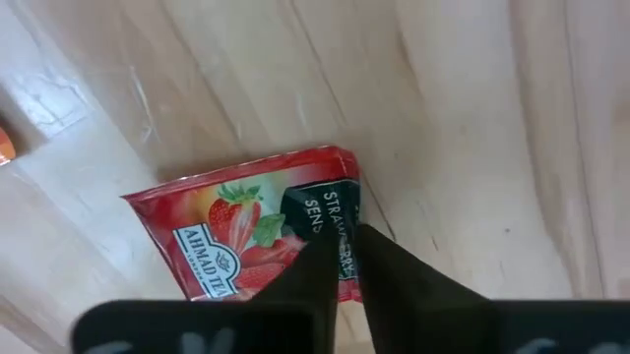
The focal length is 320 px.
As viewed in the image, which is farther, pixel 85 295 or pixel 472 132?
pixel 85 295

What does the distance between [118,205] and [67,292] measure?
0.061 meters

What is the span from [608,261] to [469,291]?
7.9 cm

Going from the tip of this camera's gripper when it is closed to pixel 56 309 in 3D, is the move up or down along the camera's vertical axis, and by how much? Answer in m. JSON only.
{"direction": "down", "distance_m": 0.041}

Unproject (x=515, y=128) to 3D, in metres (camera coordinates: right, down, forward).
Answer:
(0.054, -0.014, 0.086)

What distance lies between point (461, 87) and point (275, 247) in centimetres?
7.1

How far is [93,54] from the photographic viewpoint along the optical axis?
0.284 feet

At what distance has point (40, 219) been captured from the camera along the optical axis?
4.64 inches

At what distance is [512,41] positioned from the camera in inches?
2.99

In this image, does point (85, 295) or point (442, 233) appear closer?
point (442, 233)

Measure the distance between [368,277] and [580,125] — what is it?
69mm

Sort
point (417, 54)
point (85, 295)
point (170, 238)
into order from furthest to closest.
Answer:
1. point (85, 295)
2. point (170, 238)
3. point (417, 54)

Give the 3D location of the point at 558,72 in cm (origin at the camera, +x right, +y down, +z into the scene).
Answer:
(6.0, -2.6, 7.8)

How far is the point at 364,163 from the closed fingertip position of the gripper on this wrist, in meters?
0.027

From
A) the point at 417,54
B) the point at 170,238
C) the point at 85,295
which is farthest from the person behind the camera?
the point at 85,295

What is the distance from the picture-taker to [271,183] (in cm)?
9.4

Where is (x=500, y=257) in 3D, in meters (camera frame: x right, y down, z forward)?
(0.062, 0.026, 0.107)

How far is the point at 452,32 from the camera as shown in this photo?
76mm

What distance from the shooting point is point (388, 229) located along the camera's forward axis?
106mm

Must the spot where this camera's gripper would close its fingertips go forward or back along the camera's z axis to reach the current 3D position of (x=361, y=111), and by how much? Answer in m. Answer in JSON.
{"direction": "back", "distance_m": 0.022}

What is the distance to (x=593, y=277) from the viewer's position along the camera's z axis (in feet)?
0.352

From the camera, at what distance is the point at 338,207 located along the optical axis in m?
0.096

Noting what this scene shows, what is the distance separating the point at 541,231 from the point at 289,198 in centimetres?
8.0

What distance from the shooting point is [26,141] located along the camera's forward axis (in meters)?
0.102

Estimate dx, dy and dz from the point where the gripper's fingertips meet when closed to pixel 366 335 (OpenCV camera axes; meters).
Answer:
(0.010, 0.047, 0.023)

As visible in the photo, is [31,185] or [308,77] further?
[31,185]

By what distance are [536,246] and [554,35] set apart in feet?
0.212
